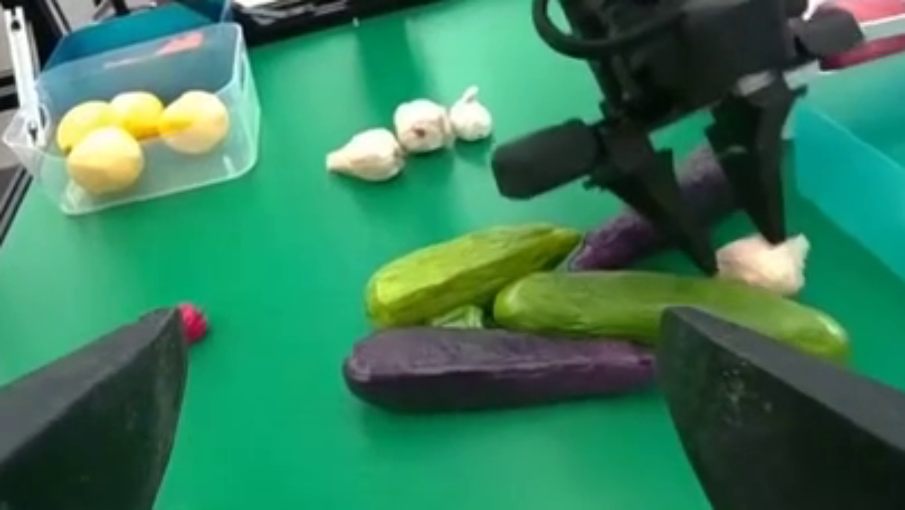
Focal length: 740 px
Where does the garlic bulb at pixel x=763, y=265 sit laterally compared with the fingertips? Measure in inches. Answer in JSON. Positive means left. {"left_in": -7.7}
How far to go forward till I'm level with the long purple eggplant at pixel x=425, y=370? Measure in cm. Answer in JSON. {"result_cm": 22.7}
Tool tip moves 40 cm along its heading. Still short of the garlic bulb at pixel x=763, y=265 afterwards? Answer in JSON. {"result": false}
